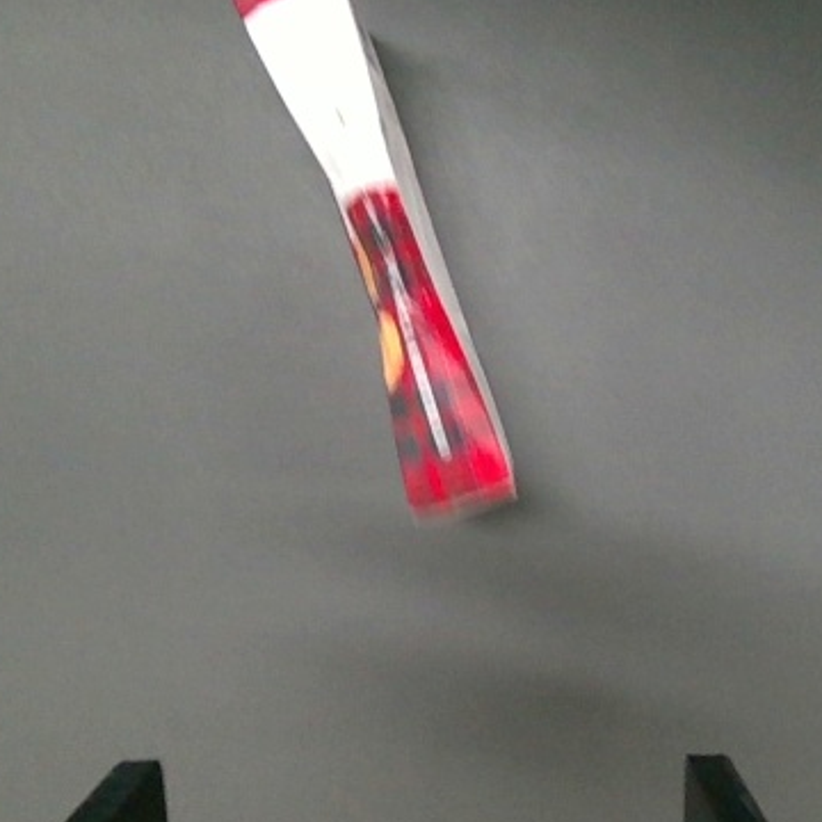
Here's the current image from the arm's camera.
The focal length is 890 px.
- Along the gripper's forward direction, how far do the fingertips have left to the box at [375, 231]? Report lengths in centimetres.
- 18.1 cm
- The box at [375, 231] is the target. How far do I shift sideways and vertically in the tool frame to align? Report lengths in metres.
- 0.026 m to the left / 0.115 m up
